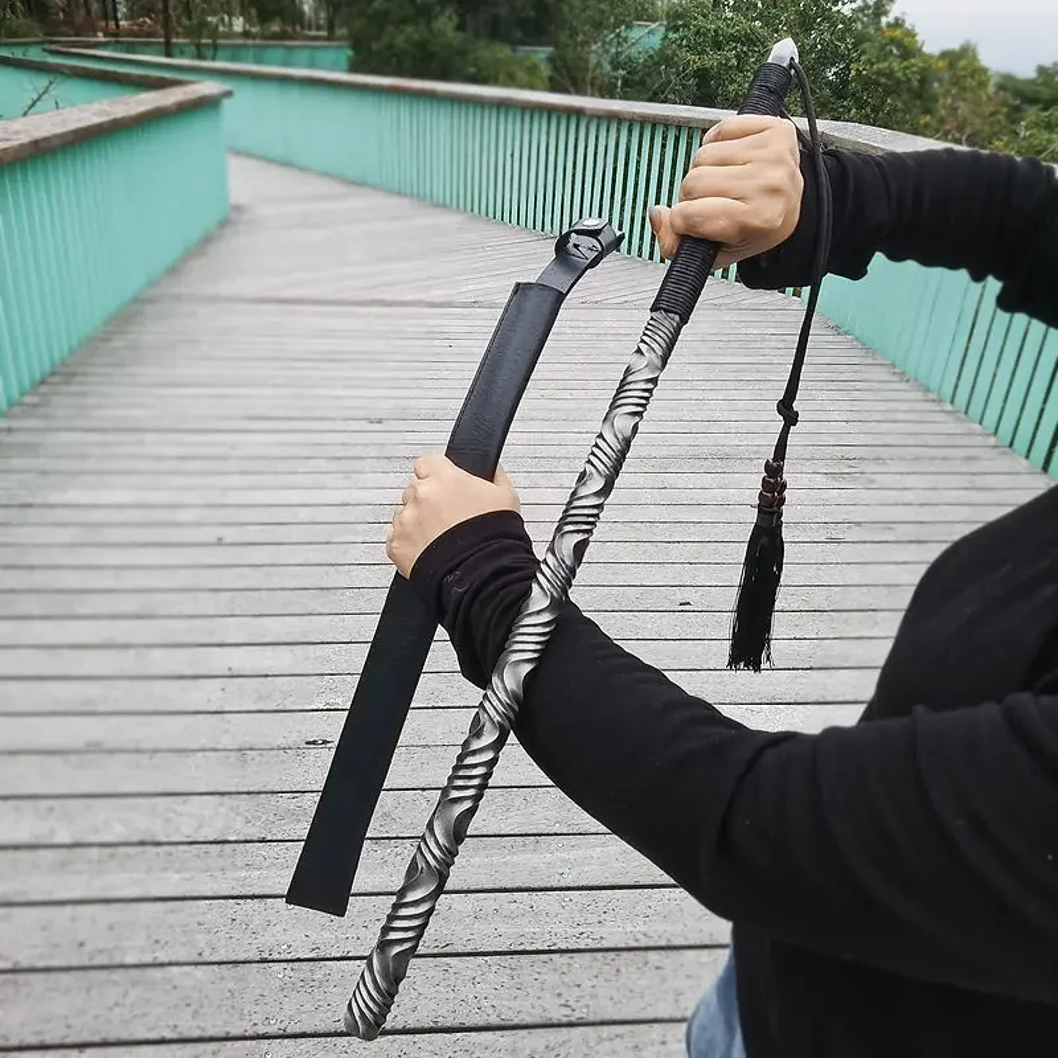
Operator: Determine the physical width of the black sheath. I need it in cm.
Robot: Roughly 3.6 centimeters.
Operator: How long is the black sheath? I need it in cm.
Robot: Roughly 44.0 centimeters.
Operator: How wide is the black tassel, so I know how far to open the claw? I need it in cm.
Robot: Roughly 2.7 centimeters.
